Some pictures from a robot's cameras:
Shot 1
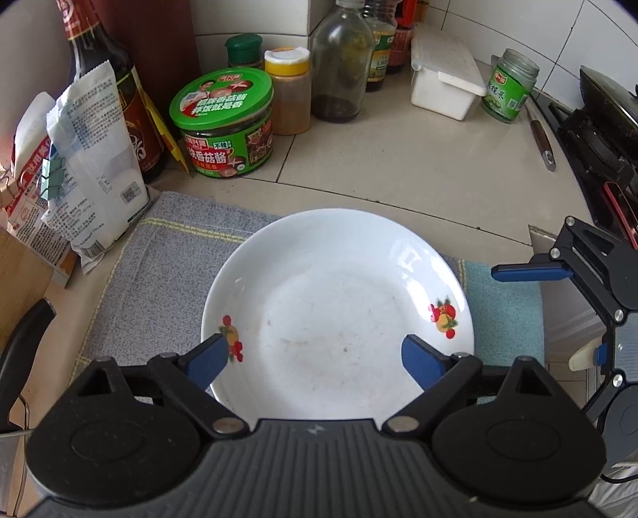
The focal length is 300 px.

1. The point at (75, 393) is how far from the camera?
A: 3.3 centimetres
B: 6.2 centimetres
B
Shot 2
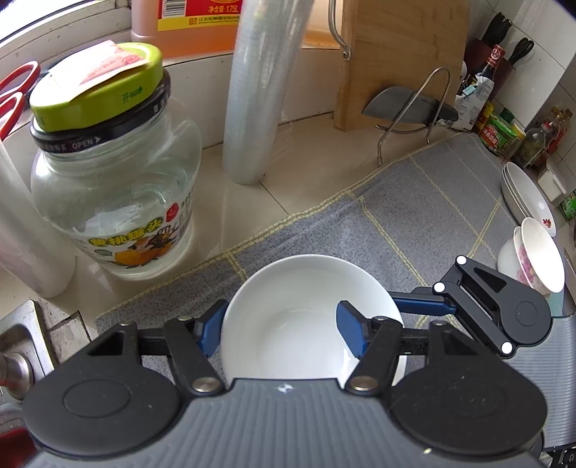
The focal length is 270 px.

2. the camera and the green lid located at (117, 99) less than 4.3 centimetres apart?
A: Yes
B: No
B
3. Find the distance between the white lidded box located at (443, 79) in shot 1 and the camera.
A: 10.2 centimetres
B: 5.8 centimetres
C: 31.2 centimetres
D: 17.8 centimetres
C
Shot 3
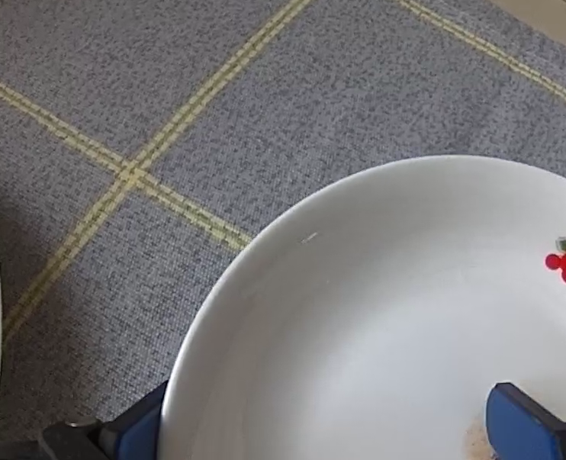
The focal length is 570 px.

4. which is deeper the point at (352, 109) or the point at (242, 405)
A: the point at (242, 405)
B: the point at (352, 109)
B
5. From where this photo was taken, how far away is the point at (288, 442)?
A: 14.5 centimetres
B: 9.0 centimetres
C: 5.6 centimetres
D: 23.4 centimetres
A
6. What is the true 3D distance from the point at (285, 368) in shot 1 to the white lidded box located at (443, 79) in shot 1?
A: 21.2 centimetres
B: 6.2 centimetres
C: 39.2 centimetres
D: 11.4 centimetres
C
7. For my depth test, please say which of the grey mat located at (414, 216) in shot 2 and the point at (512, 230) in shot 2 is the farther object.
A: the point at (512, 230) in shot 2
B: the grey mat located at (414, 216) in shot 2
A
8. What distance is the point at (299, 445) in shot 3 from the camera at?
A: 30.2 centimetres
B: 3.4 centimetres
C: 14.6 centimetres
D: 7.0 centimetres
C
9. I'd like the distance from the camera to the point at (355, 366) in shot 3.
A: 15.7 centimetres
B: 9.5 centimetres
A
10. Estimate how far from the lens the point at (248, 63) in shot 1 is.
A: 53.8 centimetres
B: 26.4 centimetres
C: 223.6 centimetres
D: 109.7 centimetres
B
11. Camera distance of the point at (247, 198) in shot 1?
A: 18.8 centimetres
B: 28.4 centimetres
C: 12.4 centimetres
B
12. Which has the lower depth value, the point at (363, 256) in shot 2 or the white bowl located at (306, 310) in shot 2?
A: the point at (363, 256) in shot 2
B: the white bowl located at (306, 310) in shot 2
B
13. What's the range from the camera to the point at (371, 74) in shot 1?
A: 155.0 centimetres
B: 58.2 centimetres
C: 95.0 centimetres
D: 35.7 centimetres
D
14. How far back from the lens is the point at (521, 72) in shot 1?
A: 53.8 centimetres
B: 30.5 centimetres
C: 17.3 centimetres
B
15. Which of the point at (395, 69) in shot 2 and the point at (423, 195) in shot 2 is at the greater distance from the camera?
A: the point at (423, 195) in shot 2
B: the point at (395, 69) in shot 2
A
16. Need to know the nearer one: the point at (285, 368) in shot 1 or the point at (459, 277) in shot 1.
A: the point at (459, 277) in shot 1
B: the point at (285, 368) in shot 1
B
